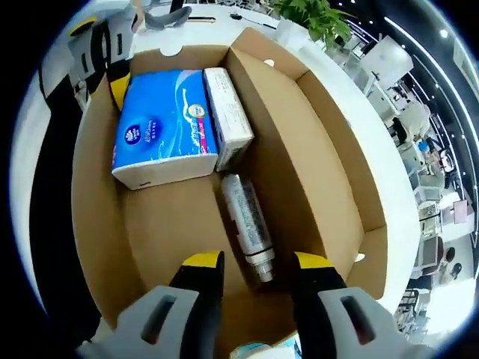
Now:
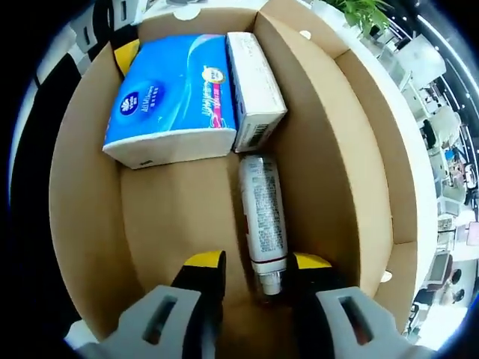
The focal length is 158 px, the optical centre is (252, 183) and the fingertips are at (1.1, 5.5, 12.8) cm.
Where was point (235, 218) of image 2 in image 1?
[223, 223]
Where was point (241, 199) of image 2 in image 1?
[227, 208]
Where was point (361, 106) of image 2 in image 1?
[320, 121]
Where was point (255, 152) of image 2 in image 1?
[233, 171]
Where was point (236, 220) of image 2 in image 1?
[224, 224]
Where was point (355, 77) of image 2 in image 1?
[313, 95]
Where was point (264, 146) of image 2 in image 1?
[239, 164]
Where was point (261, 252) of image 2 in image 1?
[252, 246]
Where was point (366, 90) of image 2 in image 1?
[323, 106]
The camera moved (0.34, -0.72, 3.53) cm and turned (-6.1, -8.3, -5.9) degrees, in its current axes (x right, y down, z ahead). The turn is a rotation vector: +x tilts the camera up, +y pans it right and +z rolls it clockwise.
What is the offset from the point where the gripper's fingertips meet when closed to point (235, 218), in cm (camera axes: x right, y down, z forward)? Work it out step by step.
Same point in image 1: (223, 223)
Lens distortion: too large to triangulate
Depth ≈ 13.5 cm
Right of the camera = (x − centre x) × depth ÷ focal length = (235 − 252) × 13.5 ÷ 158 = -1.5 cm
Down from the camera = (y − centre y) × depth ÷ focal length = (218 − 183) × 13.5 ÷ 158 = 3.0 cm
From the fingertips = (right, down, depth) − fingertips = (-1.5, 3.0, 13.5) − (1.1, 5.5, 12.8) = (-2.6, -2.5, 0.7) cm
Would closing now pinch that exact spot? no
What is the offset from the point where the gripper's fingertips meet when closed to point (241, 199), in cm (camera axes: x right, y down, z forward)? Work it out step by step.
Same point in image 1: (227, 208)
Lens distortion: small
Without the rotation = (227, 208) rotated by (6.1, 8.3, 5.9) degrees = (249, 189)
Shift in y = 189 − 199 = -10 px
Pixels from centre = 189 − 183 = 6 px
Depth = (focal length × move down − pixels from centre × move ahead) ÷ shift = (158 × (-0.72) − 6 × 3.53) ÷ (-10) = (-113.76 − 21.18) ÷ (-10) = -134.94 ÷ (-10) = 13.5 cm
Right of the camera = (x − centre x) × depth ÷ focal length = (241 − 252) × 13.5 ÷ 158 = -0.9 cm
Down from the camera = (y − centre y) × depth ÷ focal length = (199 − 183) × 13.5 ÷ 158 = 1.4 cm
From the fingertips = (right, down, depth) − fingertips = (-0.9, 1.4, 13.5) − (1.1, 5.5, 12.8) = (-2.0, -4.1, 0.7) cm
Would closing now pinch that exact spot? no
